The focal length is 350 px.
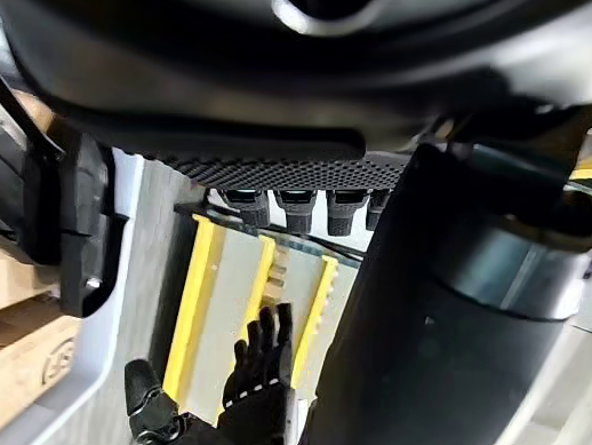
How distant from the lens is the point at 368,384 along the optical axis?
0.078m

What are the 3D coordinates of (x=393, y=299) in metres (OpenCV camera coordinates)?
(0.021, 0.017, 0.072)

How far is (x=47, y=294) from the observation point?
22.23 inches

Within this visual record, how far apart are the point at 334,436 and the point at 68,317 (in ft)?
2.007

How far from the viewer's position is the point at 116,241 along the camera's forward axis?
0.586 metres

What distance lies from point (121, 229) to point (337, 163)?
23.19 inches

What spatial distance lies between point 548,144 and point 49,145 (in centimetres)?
52.2

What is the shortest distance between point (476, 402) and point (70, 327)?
0.660 metres

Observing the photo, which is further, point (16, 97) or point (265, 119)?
point (16, 97)

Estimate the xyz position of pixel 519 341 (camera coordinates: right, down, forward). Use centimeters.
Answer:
(4.4, 2.3, 6.3)

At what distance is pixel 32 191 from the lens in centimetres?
44.7

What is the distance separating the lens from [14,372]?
480mm

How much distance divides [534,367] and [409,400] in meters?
0.027

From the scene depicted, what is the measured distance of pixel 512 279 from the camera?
0.188 ft

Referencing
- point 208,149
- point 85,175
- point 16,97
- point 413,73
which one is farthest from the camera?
point 85,175

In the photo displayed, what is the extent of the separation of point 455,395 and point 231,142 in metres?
0.071

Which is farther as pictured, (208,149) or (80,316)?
(80,316)

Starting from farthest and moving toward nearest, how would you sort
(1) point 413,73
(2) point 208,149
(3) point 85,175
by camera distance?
(3) point 85,175 > (2) point 208,149 > (1) point 413,73

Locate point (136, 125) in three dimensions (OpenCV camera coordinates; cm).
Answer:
(-2.8, -1.7, 6.6)

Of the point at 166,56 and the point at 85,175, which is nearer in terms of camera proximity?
the point at 166,56

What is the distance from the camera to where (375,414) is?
0.077m

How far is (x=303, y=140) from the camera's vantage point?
6.5 cm

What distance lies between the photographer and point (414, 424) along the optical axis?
75mm
